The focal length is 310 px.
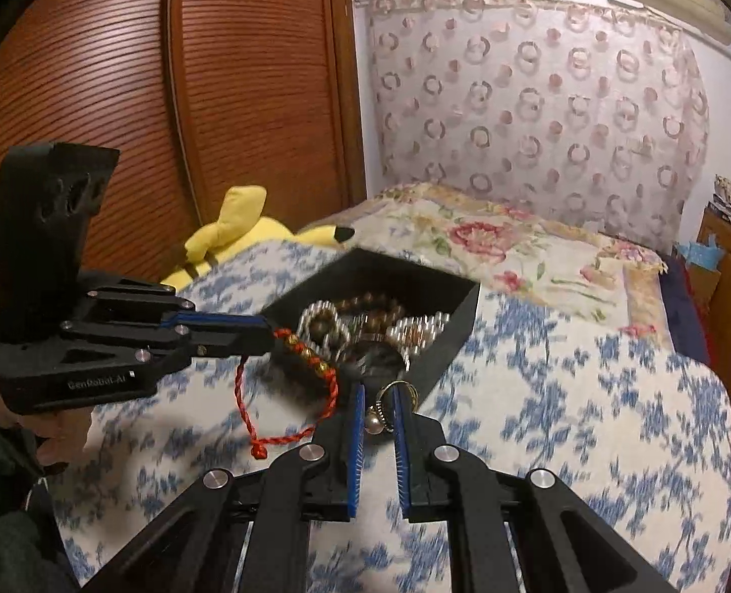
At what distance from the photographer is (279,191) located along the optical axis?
3.593 feet

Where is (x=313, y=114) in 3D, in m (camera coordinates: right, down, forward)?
(-0.217, -0.746, 1.100)

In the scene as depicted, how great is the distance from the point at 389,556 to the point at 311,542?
0.153 feet

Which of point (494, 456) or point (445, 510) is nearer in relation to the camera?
point (445, 510)

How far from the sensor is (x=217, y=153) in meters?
0.82

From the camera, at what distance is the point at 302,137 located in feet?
3.60

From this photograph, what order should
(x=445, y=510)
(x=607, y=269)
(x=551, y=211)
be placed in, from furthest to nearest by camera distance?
(x=551, y=211) → (x=607, y=269) → (x=445, y=510)

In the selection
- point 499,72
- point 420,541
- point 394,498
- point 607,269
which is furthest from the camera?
point 499,72

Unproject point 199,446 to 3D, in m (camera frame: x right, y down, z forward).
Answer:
(-0.132, 0.114, 0.198)

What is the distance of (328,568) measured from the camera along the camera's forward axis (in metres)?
0.12

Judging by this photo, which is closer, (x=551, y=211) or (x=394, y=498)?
(x=394, y=498)

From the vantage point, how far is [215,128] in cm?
77.7

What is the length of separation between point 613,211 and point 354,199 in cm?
161.1

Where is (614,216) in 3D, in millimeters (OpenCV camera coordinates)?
(1564, -544, 1454)

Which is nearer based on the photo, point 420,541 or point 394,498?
point 420,541

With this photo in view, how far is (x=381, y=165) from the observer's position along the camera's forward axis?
2281 millimetres

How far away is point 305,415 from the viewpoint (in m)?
0.22

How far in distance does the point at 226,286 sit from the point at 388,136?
2118 millimetres

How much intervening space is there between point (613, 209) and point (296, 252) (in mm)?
1990

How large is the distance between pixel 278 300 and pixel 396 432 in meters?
0.18

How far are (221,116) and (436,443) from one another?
1.04 m

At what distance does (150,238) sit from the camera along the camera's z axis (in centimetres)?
74.7

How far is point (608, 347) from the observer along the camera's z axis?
0.23 meters
